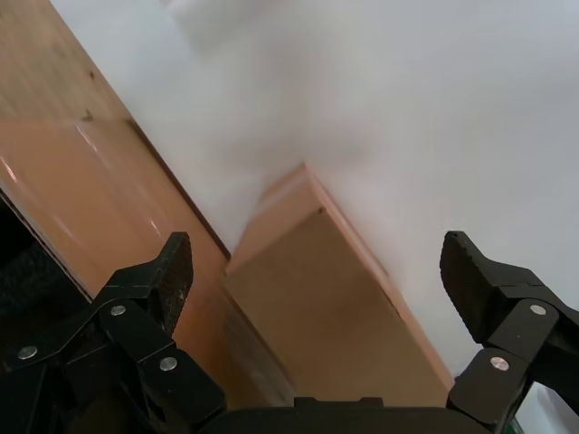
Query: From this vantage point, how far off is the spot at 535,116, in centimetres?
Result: 36.0 centimetres
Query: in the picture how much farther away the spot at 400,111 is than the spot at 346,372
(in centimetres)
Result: 19.4 centimetres
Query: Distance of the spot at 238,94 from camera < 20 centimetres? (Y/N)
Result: N
